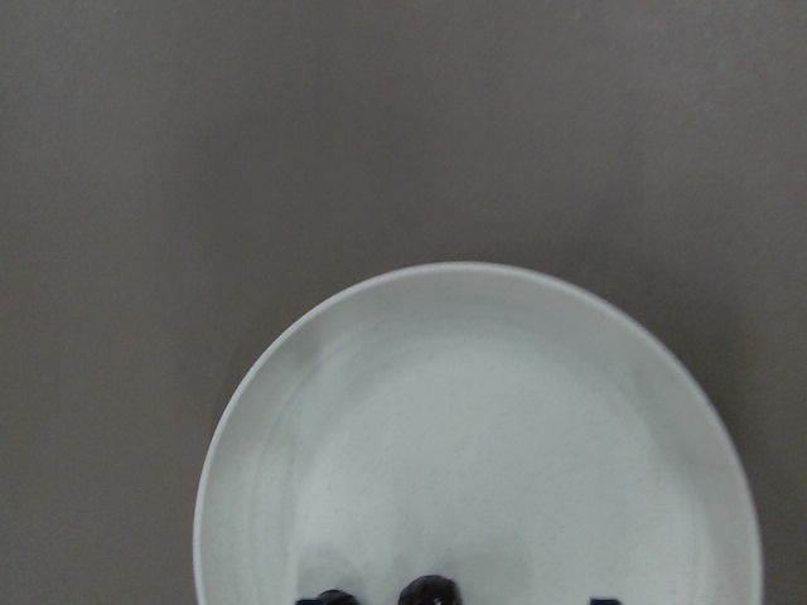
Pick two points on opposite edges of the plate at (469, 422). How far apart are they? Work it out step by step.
Actual size ≈ 18.2 cm
Opposite edges: (214, 434), (726, 434)
Size in the image = 726 - 214 = 512 px
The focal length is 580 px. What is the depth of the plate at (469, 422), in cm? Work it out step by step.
Distance = focal length * actual size / size in the image = 580 * 18.2 / 512 = 20.6 cm
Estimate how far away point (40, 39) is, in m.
0.30
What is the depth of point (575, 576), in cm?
21.4
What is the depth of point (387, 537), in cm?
23.0
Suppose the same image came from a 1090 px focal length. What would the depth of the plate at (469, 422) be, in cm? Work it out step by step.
Distance = focal length * actual size / size in the image = 1090 * 18.2 / 512 = 38.7 cm
